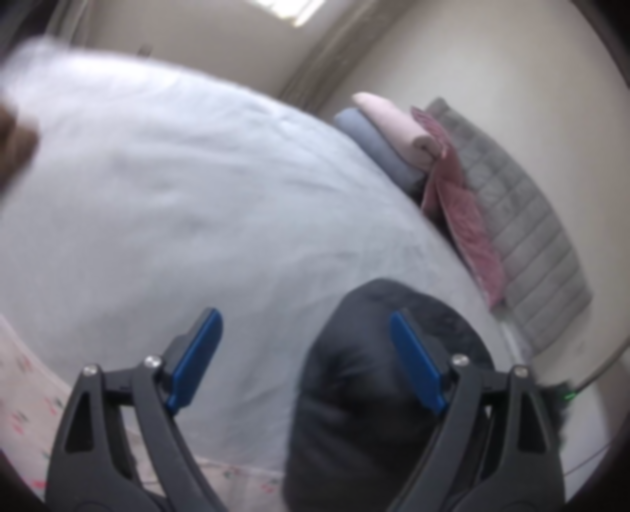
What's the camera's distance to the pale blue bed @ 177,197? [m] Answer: About 0.239 m from the camera.
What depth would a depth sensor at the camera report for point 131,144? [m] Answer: Point 131,144 sits about 0.232 m away.
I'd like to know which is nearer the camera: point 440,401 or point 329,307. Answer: Point 440,401, I think.
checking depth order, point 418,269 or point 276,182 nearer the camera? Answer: Pretty sure it's point 276,182.
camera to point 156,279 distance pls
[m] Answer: It's roughly 0.176 m from the lens.
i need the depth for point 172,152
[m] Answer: The camera is 0.271 m from point 172,152.
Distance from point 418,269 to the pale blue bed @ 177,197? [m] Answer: About 0.489 m apart.
